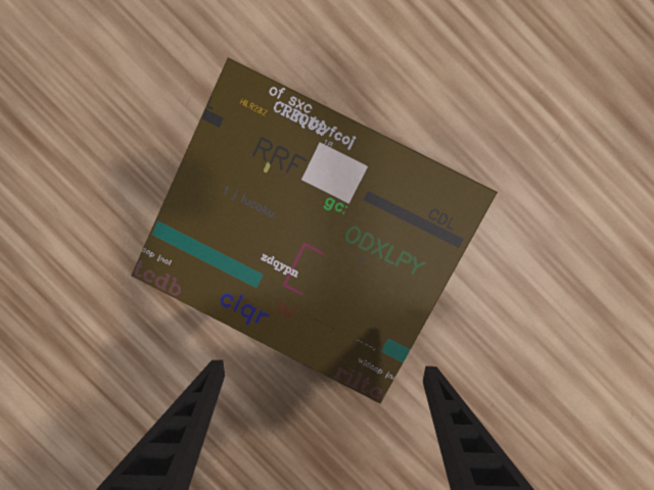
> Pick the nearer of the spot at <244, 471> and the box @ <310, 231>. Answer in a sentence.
Comparing the spot at <244, 471> and the box @ <310, 231>, the smaller distance from the camera belongs to the box @ <310, 231>.
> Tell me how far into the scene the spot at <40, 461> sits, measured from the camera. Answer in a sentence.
From the look of it, the spot at <40, 461> is 23.3 centimeters from the camera.
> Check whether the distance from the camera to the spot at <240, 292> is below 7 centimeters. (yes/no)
No
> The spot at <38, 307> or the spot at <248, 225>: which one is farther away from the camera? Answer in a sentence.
Between the spot at <248, 225> and the spot at <38, 307>, the one that lies farther from the camera is the spot at <38, 307>.
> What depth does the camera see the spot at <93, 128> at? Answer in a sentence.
The depth of the spot at <93, 128> is 21.1 centimeters.
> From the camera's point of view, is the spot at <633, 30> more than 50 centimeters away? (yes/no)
No
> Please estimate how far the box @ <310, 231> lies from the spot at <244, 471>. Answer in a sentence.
The straight-line distance between the box @ <310, 231> and the spot at <244, 471> is 15.8 centimeters.
